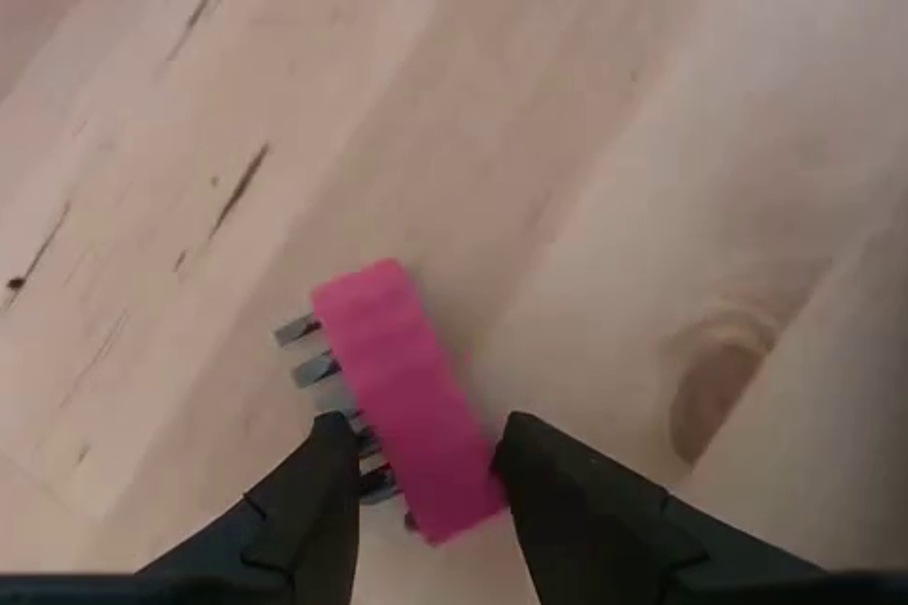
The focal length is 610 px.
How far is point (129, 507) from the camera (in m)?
0.118
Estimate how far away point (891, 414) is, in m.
0.103
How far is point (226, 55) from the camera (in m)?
0.117
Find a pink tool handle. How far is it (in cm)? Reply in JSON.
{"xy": [398, 377], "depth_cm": 10.1}
